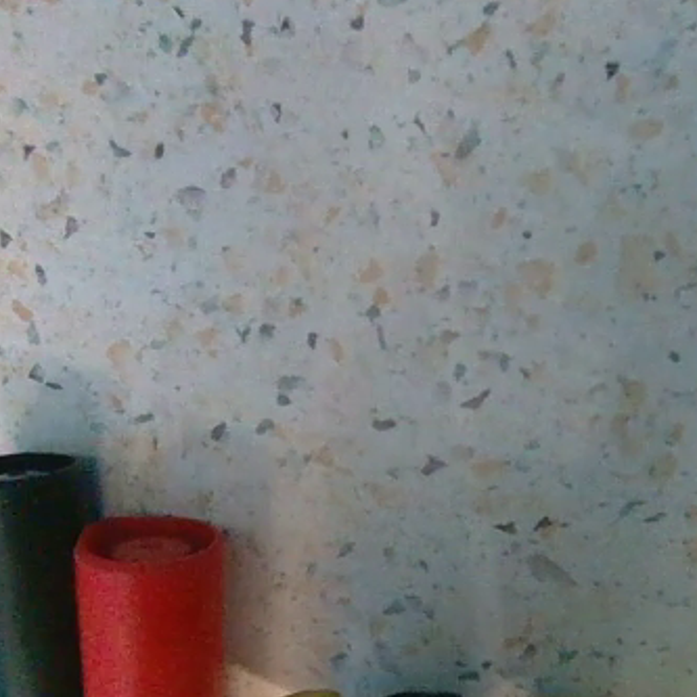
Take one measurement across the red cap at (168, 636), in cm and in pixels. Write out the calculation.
Physical size ≈ 1.5 cm
Edges: (80, 641), (222, 634)
Apparent size = √((222 − 80)² + (641 − 634)²) = 142 px
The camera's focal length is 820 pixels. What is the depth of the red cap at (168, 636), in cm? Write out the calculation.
Distance from the camera = focal length × physical size ÷ apparent size = 820 × 1.5 ÷ 142 = 8.7 cm
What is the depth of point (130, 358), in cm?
9.9
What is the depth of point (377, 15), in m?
0.083
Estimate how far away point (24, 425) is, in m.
0.105
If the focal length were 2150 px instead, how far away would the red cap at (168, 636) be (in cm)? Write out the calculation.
Distance from the camera = focal length × physical size ÷ apparent size = 2150 × 1.5 ÷ 142 = 22.7 cm
